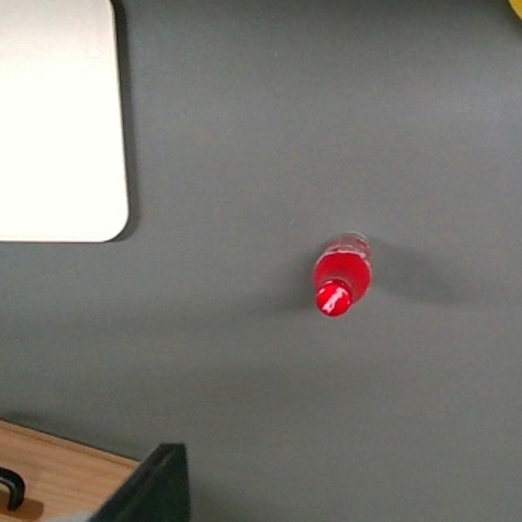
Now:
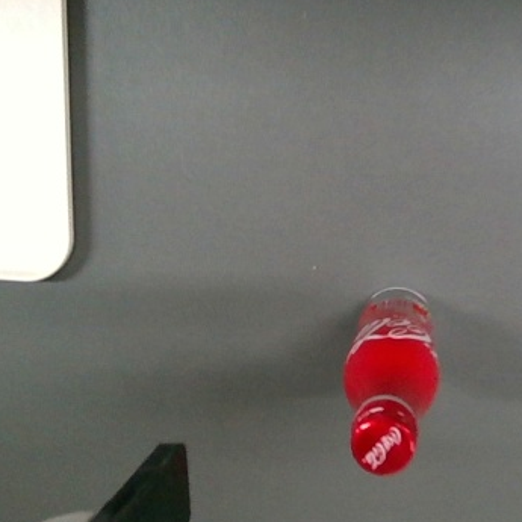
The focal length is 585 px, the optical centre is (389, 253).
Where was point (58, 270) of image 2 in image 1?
[119, 233]
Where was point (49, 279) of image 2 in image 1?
[113, 239]
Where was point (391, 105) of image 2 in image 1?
[336, 111]
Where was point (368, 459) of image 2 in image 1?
[325, 307]
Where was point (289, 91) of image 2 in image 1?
[268, 105]
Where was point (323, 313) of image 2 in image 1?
[299, 252]
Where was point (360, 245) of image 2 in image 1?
[322, 205]
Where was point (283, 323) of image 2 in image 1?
[273, 260]
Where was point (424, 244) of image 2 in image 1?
[364, 201]
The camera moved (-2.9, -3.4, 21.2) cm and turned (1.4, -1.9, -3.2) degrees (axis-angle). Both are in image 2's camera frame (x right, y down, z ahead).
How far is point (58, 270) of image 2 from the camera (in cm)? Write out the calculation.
Same point in image 1: (119, 233)
Lens distortion: small
Without the rotation = (119, 233) rotated by (-1.4, 1.9, 3.2) degrees = (143, 233)
Parallax in x = 143 - 58 = 85 px
Pixels from centre = 143 - 389 = -246 px
Depth = (focal length * move right - pixels from centre * move ahead) / parallax = (585 * (-2.9) - (-246) * 21.2) / 85 = (-1696.5 - (-5215.2)) / 85 = 3518.7 / 85 = 41.4 cm
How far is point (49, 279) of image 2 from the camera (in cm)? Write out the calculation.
Same point in image 1: (113, 239)
Lens distortion: small
Without the rotation = (113, 239) rotated by (-1.4, 1.9, 3.2) degrees = (137, 239)
Parallax in x = 137 - 49 = 88 px
Pixels from centre = 137 - 389 = -252 px
Depth = (focal length * move right - pixels from centre * move ahead) / parallax = (585 * (-2.9) - (-252) * 21.2) / 88 = (-1696.5 - (-5342.4)) / 88 = 3645.9 / 88 = 41.4 cm
